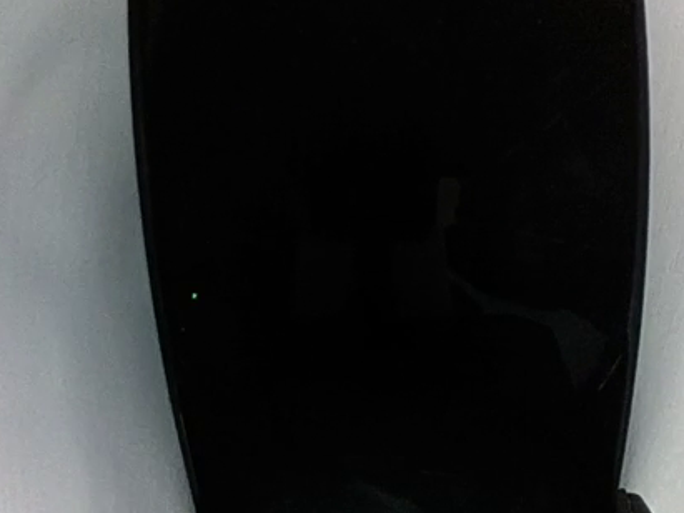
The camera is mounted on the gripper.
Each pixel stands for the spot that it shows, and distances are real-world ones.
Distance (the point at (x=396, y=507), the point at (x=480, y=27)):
7 cm
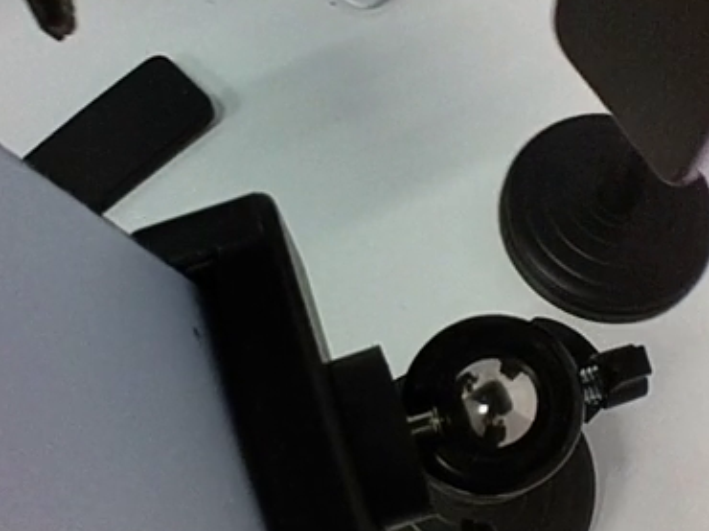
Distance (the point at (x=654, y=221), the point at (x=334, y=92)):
18 cm
